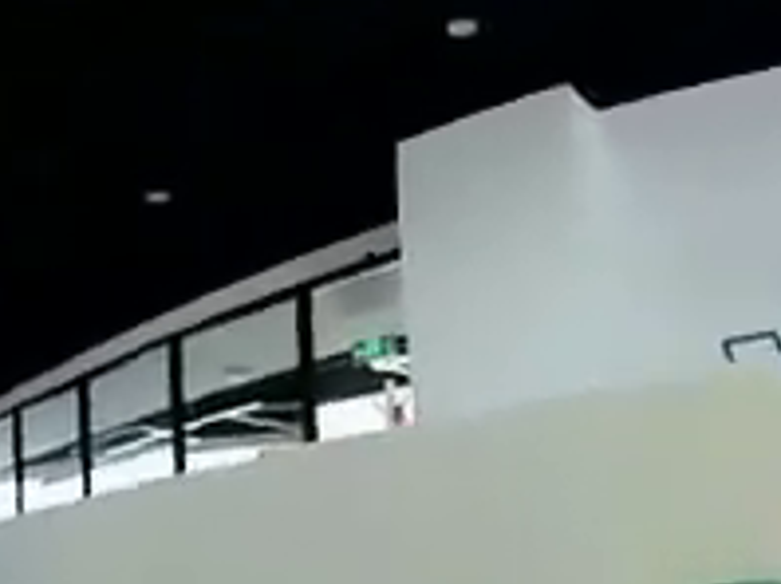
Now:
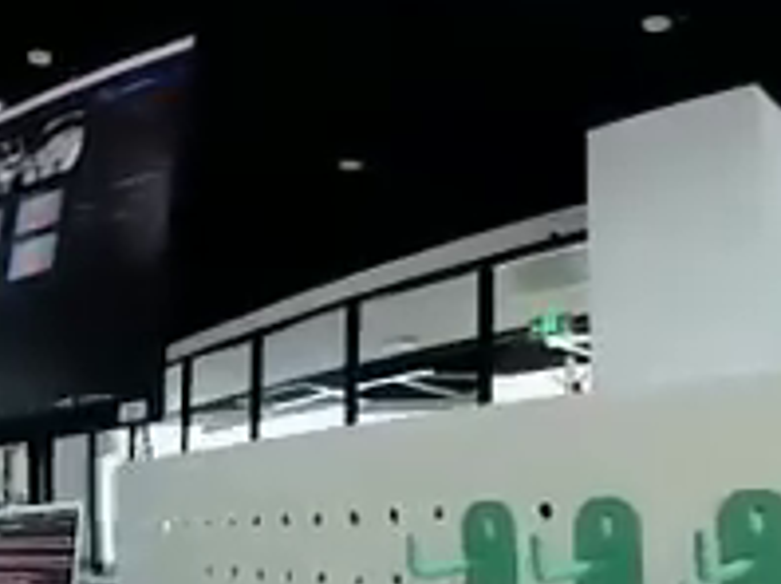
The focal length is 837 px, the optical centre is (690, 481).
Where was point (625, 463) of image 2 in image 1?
[290, 566]
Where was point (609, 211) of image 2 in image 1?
[421, 226]
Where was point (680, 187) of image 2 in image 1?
[493, 196]
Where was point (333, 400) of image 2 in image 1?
[162, 442]
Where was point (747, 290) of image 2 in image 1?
[566, 297]
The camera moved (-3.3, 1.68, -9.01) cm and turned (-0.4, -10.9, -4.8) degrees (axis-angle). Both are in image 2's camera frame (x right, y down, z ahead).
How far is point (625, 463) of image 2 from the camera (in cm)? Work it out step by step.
Match in image 1: (290, 566)
Lens distortion: too large to triangulate
Depth ≈ 26.7 cm
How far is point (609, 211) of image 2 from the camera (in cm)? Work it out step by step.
Match in image 1: (421, 226)
Lens distortion: too large to triangulate
Depth ≈ 305.9 cm
